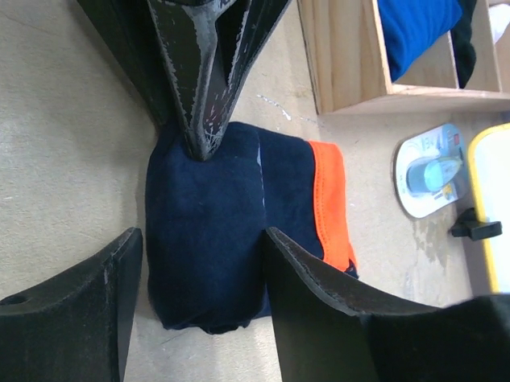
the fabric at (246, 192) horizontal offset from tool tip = 19 millimeters to the right
